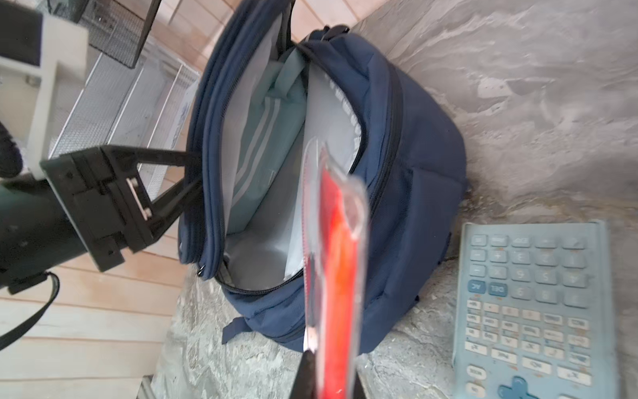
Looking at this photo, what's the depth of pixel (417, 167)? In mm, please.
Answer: 193
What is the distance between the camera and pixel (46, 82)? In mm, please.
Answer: 157
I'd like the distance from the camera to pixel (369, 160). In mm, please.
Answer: 194
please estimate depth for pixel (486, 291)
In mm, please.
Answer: 184
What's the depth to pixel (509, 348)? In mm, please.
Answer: 165
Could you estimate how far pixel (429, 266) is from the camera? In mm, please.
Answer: 197
